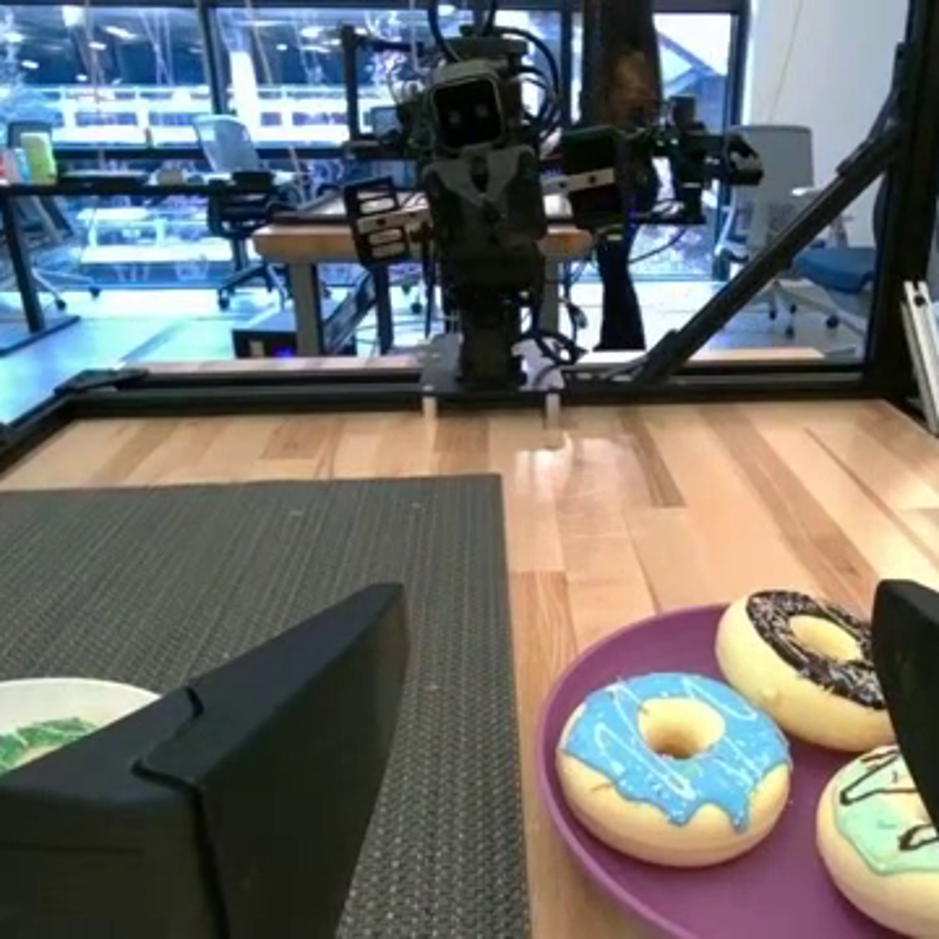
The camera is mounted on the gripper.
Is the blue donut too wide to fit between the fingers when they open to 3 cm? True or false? true
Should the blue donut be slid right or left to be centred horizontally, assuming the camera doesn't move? left
